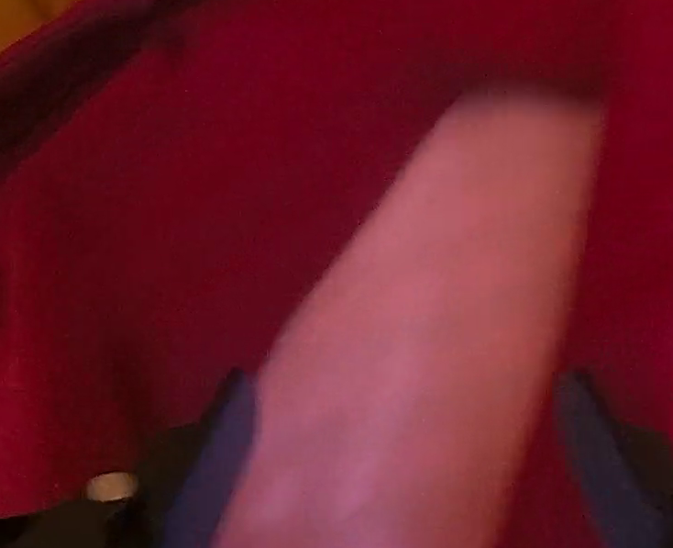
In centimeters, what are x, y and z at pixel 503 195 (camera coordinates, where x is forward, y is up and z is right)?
(17.3, 2.5, 5.3)

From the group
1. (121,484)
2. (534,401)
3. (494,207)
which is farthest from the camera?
(494,207)

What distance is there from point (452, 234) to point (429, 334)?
3.4 cm

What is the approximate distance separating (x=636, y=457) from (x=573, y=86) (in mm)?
149

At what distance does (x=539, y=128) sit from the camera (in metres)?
0.180

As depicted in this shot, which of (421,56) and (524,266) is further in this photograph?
(421,56)

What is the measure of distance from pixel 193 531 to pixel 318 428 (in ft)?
0.256

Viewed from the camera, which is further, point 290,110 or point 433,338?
point 290,110

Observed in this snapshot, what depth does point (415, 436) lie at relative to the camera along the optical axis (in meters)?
0.144

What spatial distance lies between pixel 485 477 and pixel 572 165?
102 mm

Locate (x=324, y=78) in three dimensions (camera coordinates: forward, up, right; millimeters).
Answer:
(206, 74, -6)

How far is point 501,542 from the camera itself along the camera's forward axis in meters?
0.119

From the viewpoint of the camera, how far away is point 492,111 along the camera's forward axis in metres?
0.190

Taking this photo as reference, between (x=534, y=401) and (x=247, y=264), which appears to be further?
(x=247, y=264)

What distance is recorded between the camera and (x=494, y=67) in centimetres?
19.2

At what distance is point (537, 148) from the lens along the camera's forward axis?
0.581 ft

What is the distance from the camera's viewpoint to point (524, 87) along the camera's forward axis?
0.625ft

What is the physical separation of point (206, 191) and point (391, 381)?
9.4 cm

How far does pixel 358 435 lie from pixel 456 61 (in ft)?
0.449

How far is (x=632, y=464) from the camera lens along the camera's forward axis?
74 millimetres

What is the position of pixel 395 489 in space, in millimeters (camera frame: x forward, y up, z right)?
(137, -55, 14)

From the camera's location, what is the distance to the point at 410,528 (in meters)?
0.130

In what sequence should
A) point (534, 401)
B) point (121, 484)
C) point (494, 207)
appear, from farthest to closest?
1. point (494, 207)
2. point (534, 401)
3. point (121, 484)
